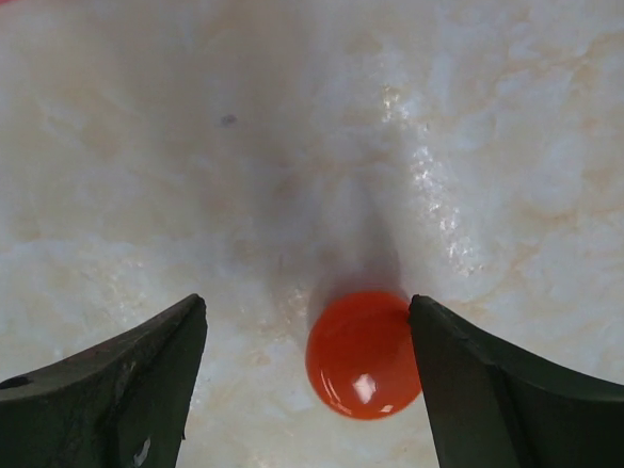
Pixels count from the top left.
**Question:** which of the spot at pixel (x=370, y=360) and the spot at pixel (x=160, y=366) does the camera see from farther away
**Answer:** the spot at pixel (x=370, y=360)

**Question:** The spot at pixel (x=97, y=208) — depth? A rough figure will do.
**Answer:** approximately 155 mm

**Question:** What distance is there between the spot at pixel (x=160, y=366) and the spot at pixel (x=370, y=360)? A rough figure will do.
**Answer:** approximately 76 mm

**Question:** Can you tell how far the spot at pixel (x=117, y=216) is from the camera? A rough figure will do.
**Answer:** approximately 156 mm

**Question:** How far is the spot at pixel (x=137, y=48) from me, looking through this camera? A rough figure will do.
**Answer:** approximately 137 mm

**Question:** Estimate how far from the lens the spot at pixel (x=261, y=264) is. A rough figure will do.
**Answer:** approximately 162 mm

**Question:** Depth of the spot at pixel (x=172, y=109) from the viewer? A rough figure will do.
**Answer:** approximately 143 mm

